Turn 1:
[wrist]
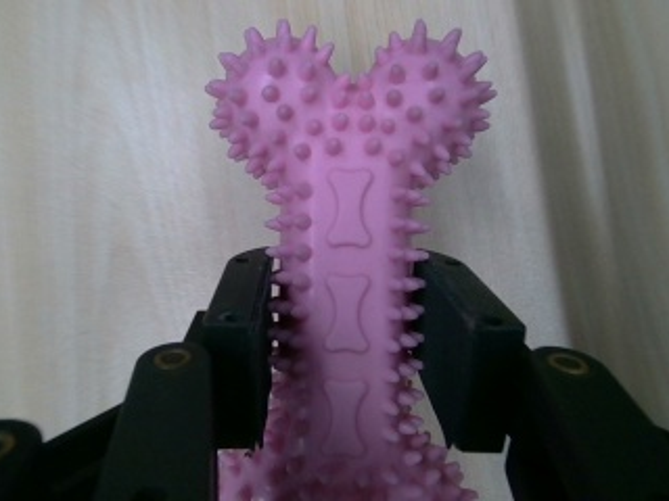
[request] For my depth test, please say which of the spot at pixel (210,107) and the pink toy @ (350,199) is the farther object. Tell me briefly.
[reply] I think the spot at pixel (210,107).
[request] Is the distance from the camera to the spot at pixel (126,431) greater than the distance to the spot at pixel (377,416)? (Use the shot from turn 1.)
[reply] No
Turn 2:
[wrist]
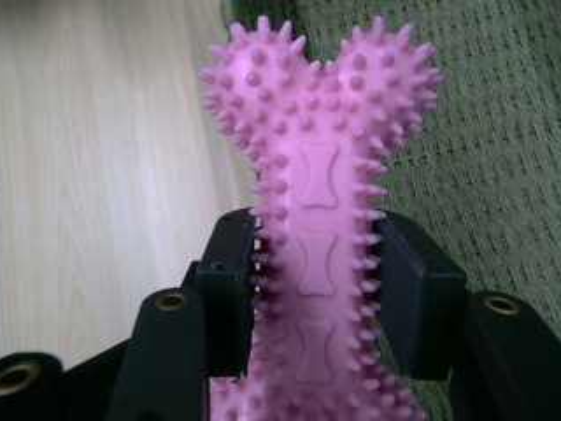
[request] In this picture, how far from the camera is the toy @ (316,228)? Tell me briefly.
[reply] About 7.6 cm.
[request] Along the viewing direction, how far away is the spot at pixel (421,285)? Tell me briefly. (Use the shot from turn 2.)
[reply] I'd say 6.8 cm.
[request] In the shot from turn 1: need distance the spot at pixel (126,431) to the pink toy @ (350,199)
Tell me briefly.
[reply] Estimated: 4.7 cm.
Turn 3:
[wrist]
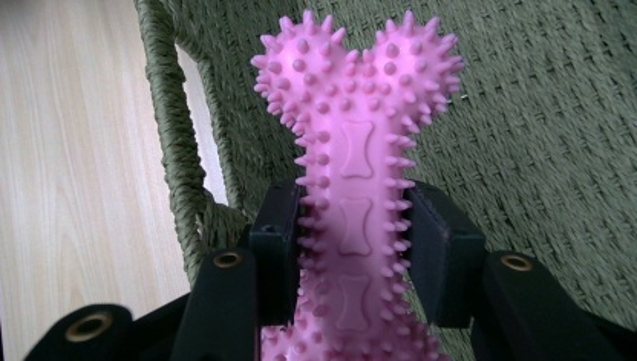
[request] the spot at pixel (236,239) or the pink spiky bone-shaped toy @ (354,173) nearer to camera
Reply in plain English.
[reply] The pink spiky bone-shaped toy @ (354,173), by the look of it.
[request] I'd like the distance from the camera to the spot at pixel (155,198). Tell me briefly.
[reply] 25.0 cm, roughly.
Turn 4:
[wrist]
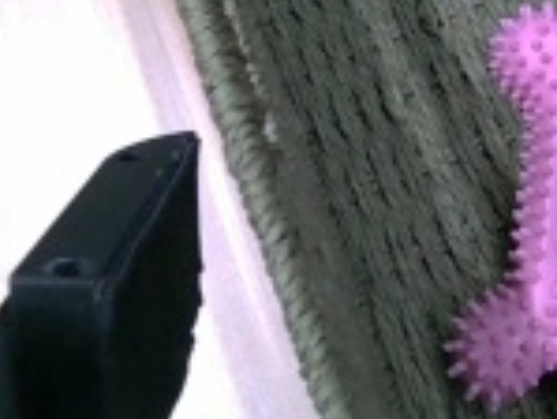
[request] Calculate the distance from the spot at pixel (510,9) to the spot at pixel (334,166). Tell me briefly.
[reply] approx 7.8 cm
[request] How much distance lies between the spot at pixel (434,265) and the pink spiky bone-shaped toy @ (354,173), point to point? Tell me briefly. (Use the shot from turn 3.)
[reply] Roughly 2.7 cm.
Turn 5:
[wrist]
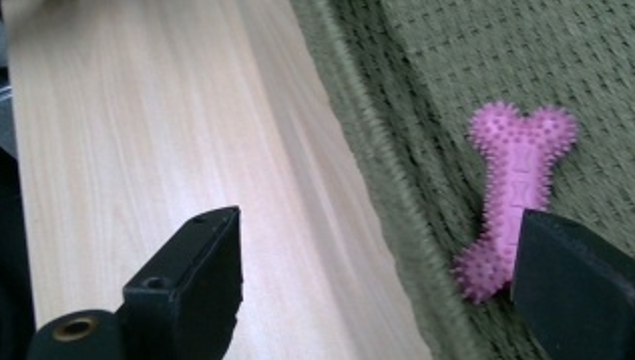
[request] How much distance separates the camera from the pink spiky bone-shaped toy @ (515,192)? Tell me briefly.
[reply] Estimated at 22.7 cm.
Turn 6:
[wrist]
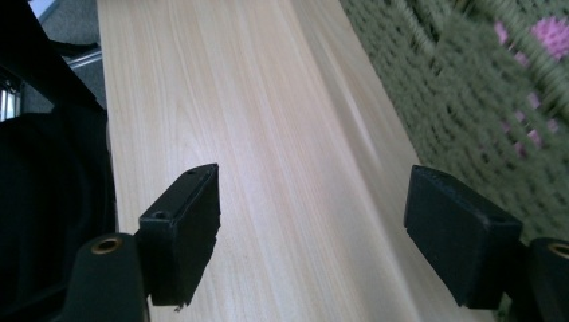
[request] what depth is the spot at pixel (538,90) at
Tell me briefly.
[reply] That's 10.4 cm.
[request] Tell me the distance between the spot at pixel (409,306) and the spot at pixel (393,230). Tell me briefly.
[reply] Close to 4.8 cm.
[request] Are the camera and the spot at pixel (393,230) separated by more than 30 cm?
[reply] No
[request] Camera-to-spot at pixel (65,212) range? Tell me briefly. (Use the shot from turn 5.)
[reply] 32.3 cm, roughly.
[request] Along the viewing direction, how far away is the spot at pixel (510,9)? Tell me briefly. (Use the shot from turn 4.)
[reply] Estimated at 26.0 cm.
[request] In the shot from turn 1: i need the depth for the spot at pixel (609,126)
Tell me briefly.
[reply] 13.6 cm, roughly.
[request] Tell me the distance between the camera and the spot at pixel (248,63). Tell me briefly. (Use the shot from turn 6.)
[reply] Close to 26.8 cm.
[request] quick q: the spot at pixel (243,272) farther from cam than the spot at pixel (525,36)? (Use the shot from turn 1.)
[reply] No
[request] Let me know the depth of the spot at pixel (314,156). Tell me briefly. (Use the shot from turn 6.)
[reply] 22.9 cm, roughly.
